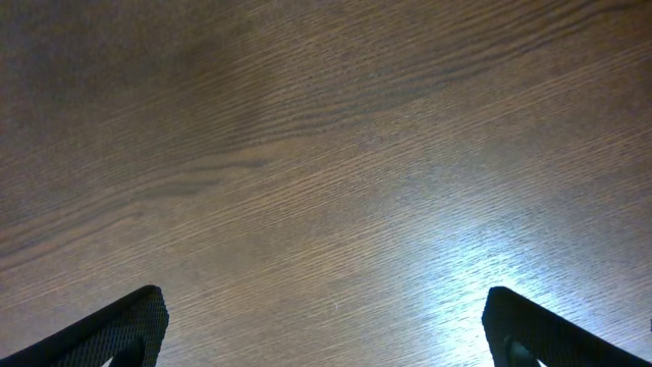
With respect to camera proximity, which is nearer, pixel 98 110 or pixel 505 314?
pixel 505 314

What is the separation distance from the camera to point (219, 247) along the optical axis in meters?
0.242

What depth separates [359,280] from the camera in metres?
0.244

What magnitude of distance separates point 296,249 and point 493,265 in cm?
14.5

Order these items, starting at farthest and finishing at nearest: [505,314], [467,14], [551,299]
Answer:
1. [551,299]
2. [467,14]
3. [505,314]

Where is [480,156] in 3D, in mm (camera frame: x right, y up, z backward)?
(111, 18, -233)

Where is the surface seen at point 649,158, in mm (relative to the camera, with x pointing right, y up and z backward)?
(231, 17, -232)

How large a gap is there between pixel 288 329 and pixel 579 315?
0.717 feet

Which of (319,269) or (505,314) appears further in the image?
(319,269)

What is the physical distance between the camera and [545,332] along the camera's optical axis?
6.9 cm

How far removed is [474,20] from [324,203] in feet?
0.531

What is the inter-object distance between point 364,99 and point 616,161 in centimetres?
18.6

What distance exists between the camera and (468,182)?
23.5cm

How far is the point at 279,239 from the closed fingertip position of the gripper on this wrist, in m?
0.150

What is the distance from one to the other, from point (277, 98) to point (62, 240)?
0.628 ft

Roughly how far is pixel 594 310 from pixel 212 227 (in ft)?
0.954

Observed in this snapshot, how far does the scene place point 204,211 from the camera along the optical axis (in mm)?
239

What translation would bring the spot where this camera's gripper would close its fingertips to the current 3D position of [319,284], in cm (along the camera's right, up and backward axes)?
(-0.3, -4.1, -15.0)

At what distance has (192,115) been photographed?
0.232 m

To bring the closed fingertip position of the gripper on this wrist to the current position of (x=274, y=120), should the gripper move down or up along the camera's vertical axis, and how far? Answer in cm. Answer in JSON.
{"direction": "up", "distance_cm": 7.8}

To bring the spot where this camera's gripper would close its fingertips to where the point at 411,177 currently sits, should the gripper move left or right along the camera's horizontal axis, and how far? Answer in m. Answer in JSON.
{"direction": "right", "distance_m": 0.063}

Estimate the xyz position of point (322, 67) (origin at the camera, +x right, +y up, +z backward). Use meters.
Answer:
(0.000, 0.079, -0.227)

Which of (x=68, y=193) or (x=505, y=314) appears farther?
(x=68, y=193)

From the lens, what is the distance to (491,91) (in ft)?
0.748

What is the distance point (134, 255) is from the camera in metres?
0.244

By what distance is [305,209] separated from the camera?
23.9 centimetres

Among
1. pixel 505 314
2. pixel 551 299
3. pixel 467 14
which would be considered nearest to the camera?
pixel 505 314
